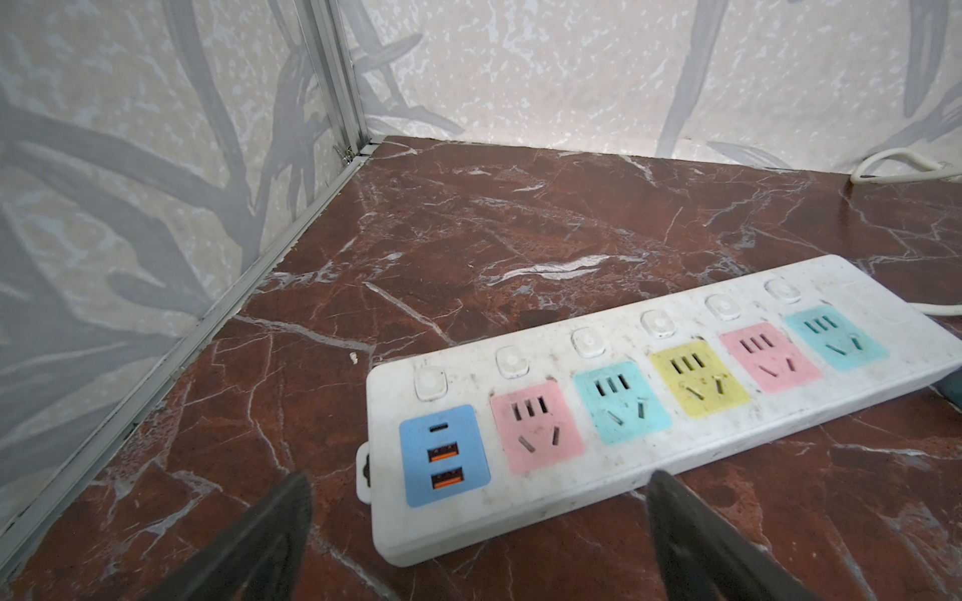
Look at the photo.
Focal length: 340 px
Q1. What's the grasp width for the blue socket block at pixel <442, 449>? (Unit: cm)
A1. About 3.6 centimeters

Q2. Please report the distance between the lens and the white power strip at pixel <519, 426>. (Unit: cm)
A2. About 15.7 centimeters

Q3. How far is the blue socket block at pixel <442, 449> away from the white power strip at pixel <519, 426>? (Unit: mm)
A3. About 36 millimeters

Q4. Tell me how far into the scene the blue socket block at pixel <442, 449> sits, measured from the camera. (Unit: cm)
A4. About 15.2 centimeters

